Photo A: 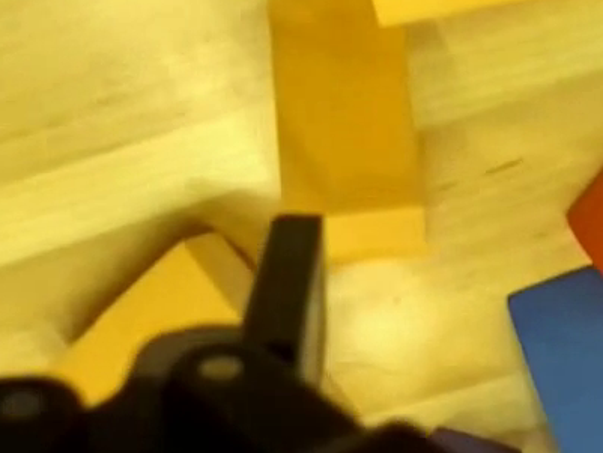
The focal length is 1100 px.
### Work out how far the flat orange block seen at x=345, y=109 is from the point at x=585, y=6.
7.8 cm.

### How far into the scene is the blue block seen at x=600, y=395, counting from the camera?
36.2 cm.

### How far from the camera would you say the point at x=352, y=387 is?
39.2 cm.

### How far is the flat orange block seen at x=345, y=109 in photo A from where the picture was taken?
29.3 cm.

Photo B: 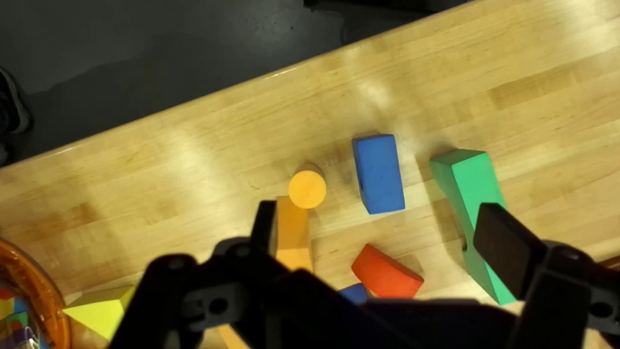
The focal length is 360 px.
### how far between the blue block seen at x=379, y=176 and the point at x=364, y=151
2.8 cm.

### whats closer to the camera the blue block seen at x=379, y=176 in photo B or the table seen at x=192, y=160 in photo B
The blue block.

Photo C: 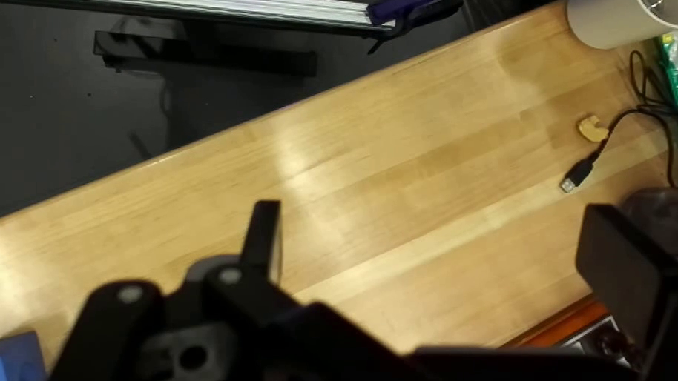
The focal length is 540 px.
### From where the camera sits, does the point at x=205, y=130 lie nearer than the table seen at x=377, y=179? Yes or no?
No.

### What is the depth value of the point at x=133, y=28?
145.2 cm.

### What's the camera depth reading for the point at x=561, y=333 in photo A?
36.1 cm.

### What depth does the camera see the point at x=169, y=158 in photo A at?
34.1 cm.

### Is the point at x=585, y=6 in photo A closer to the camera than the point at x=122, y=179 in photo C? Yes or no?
Yes.

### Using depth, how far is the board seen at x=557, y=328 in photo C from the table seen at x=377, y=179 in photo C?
24.4 cm.

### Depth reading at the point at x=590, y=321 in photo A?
35.8 cm.

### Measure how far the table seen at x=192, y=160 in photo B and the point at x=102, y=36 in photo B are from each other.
133.5 cm.

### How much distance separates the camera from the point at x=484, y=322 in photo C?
58.5 cm.

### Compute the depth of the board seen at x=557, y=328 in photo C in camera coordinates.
57.8 cm.

